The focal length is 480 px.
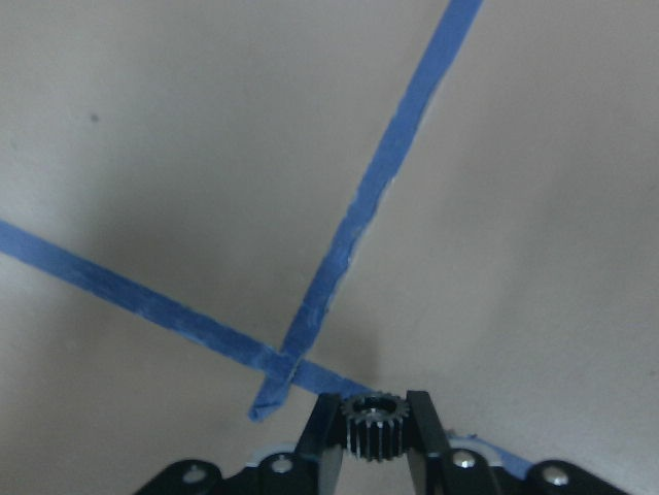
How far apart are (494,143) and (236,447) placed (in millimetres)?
141

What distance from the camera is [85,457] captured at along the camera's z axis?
17.0cm

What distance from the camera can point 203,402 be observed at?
0.170 meters

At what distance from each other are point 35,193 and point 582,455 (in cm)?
21.6

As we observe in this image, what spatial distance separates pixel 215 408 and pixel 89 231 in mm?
75

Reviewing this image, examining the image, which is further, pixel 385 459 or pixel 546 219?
pixel 546 219

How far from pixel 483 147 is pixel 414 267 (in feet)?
0.156

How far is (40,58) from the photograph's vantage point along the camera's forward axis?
0.509 feet

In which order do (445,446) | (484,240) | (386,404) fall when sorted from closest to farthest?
1. (445,446)
2. (386,404)
3. (484,240)

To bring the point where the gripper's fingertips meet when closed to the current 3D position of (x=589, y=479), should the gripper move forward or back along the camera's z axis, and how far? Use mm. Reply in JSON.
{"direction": "back", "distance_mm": 59}

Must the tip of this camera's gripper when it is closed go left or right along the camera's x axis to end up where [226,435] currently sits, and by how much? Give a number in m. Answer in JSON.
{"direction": "left", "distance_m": 0.051}

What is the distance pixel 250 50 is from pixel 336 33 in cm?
2.9

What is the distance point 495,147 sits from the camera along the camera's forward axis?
6.49 inches

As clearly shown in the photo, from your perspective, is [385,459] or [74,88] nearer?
[385,459]

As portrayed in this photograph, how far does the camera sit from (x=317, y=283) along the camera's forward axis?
0.167 m

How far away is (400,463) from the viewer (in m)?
0.113

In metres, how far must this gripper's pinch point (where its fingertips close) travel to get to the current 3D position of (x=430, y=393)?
0.027

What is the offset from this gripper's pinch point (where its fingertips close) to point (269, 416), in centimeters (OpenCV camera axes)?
(-3.5, 0.2, 1.1)

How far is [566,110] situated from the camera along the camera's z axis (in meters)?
0.165

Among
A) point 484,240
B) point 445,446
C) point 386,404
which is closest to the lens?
point 445,446

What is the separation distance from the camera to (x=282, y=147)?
162 mm

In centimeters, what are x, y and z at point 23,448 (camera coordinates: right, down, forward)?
(-11.0, 7.0, 16.8)

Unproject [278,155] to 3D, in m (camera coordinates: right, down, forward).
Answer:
(-0.018, -0.032, 0.162)

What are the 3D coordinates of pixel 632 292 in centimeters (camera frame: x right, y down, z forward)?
(10.9, 1.6, 17.3)

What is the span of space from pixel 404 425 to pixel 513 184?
0.090 metres

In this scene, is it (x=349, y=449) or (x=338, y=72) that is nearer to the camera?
(x=349, y=449)

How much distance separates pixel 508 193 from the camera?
167 mm
